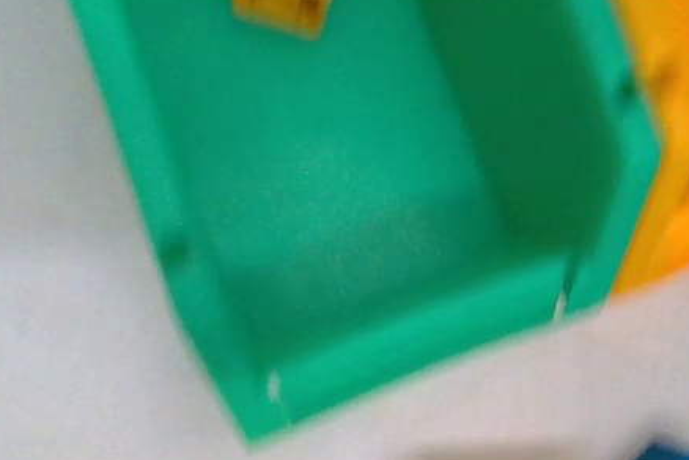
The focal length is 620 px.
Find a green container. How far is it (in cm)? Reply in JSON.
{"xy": [383, 197], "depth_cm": 21.5}
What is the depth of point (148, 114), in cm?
13.3
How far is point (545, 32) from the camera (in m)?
0.16
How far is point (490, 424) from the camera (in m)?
0.22
